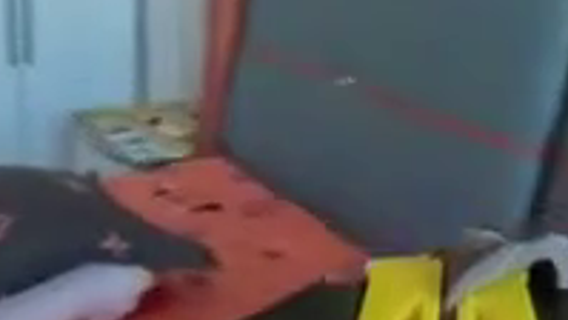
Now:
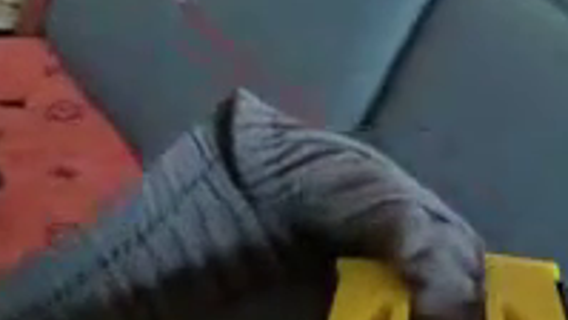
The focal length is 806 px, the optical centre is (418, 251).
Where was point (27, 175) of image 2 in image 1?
[239, 258]
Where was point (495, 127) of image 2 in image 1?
out of view
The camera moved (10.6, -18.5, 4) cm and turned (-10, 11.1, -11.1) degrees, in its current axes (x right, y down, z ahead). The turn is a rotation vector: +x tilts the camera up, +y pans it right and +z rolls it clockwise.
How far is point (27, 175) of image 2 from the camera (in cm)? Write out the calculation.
Same point in image 1: (239, 258)
Lens distortion: too large to triangulate
Depth by eye ≈ 130.9 cm
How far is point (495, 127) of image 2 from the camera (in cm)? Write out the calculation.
Same point in image 1: out of view, so can't triangulate
Depth by eye ≈ 105.2 cm
